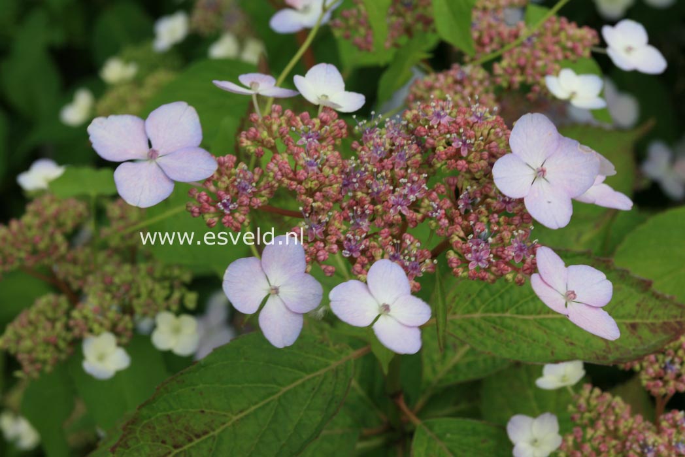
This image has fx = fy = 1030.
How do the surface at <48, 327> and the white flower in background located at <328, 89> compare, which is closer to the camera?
The white flower in background located at <328, 89>
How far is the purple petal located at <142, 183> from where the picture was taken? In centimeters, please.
24.5 cm
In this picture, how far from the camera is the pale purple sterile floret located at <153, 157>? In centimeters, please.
25.0 cm
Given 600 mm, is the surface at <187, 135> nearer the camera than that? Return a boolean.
True
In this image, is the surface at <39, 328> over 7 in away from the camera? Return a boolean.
True
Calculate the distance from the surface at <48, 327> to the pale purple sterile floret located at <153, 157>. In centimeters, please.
10.5 cm
